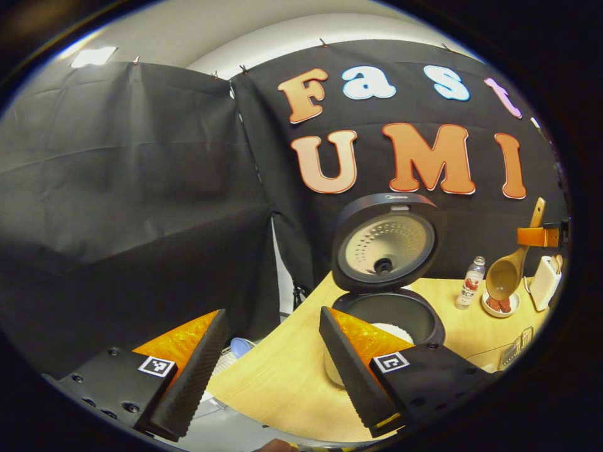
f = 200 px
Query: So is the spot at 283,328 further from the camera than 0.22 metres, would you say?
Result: Yes
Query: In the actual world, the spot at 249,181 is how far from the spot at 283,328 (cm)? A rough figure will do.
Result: 85
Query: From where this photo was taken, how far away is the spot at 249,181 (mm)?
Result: 1047
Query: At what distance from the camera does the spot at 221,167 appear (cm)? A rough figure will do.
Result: 87
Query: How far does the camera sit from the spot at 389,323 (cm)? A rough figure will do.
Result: 43
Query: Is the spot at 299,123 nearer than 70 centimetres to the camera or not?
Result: No
